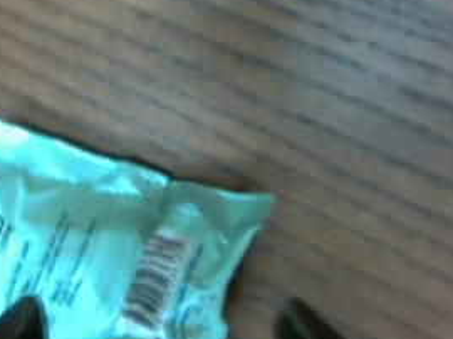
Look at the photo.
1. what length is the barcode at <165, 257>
Around 2.4cm long.
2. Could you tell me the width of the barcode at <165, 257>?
I'd estimate 1.0cm.
